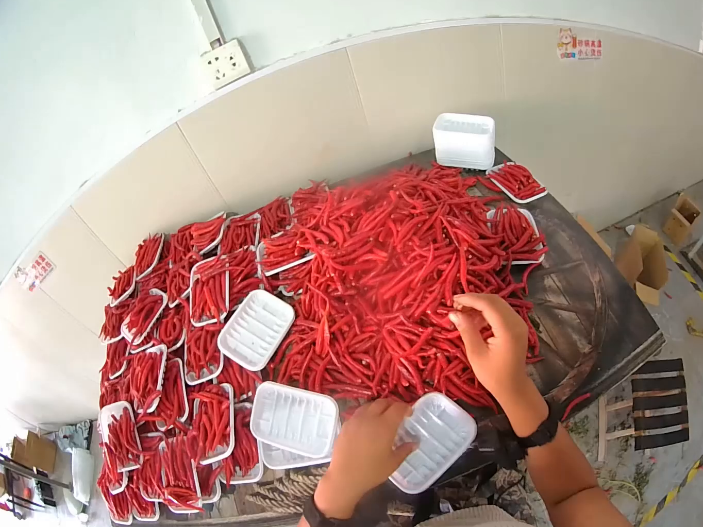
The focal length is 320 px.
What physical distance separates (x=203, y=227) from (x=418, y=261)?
0.506m

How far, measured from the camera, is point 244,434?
0.419m

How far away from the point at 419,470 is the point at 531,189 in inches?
22.64

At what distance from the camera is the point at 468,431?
1.167ft

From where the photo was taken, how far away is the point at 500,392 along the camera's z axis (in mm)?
295

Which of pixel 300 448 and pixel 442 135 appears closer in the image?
pixel 300 448

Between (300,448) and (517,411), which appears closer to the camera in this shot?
(517,411)

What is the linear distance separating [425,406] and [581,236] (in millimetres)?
446

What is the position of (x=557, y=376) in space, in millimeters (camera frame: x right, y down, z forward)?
(305, 164, 376)

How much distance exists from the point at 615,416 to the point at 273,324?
52.19 inches

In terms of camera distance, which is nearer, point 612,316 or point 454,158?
point 612,316

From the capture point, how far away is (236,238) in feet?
2.230

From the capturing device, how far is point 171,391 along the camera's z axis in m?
0.477

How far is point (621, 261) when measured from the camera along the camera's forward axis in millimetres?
1107

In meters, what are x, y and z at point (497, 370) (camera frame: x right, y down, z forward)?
(0.154, 0.111, 0.295)

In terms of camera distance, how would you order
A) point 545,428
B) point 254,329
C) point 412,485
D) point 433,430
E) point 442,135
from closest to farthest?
point 545,428 < point 412,485 < point 433,430 < point 254,329 < point 442,135

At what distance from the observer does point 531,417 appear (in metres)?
0.284

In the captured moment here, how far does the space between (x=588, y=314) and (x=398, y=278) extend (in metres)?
0.329

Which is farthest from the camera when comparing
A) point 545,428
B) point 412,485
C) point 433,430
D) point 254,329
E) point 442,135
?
point 442,135

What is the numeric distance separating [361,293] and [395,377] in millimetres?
149

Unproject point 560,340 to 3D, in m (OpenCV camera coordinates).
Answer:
(0.323, 0.115, 0.404)

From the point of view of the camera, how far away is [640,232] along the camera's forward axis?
96.2 centimetres

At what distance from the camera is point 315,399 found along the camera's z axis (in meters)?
0.437
